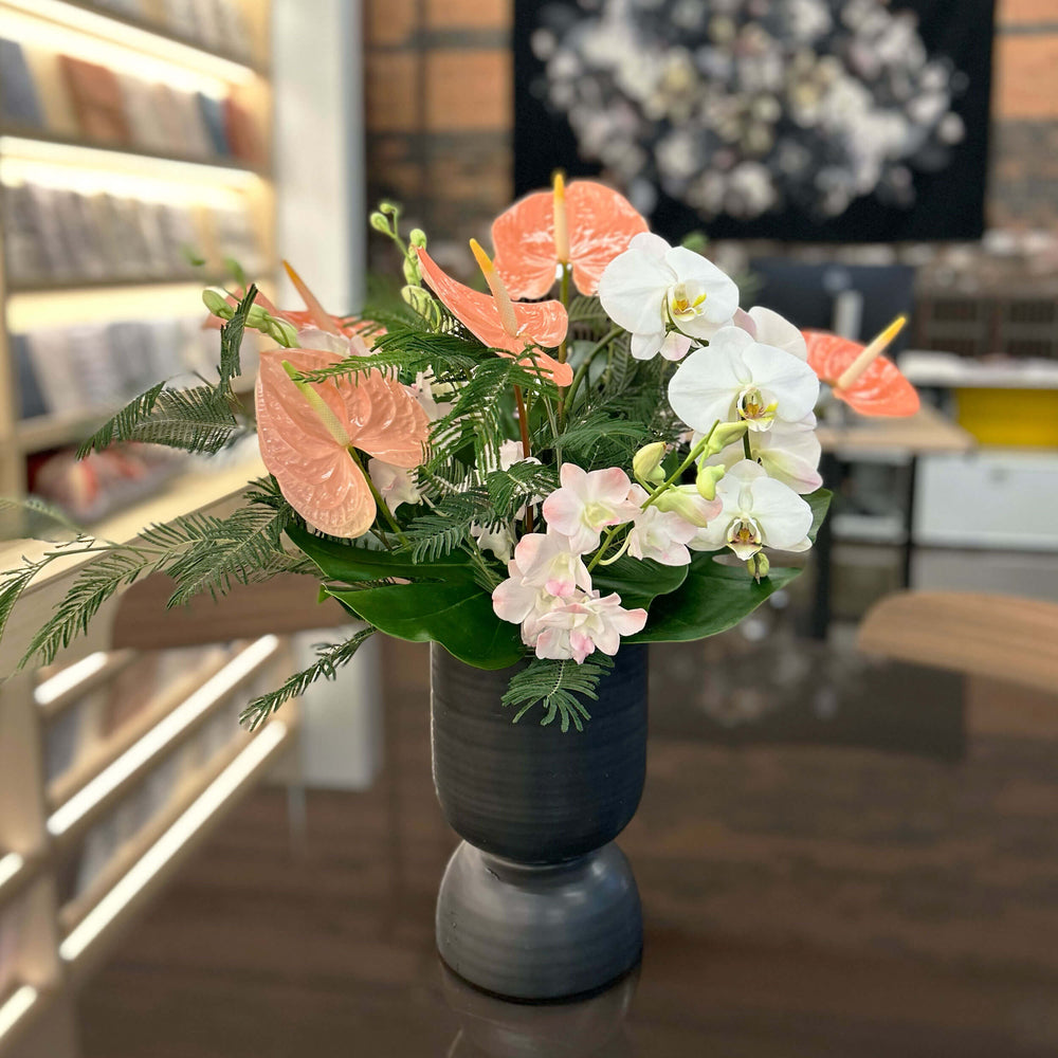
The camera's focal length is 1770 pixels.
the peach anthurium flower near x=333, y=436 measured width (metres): 0.11
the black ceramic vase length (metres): 0.24
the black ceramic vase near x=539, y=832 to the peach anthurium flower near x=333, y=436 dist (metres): 0.33
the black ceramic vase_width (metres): 0.12
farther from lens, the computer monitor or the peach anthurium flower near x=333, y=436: computer monitor
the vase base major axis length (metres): 0.15
